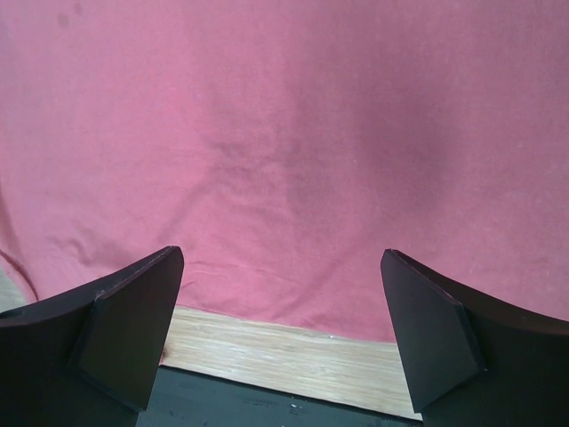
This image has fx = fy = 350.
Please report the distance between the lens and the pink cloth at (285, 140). 0.228 m.
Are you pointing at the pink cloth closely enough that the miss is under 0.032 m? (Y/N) Y.
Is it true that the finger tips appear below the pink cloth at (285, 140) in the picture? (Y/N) Y.
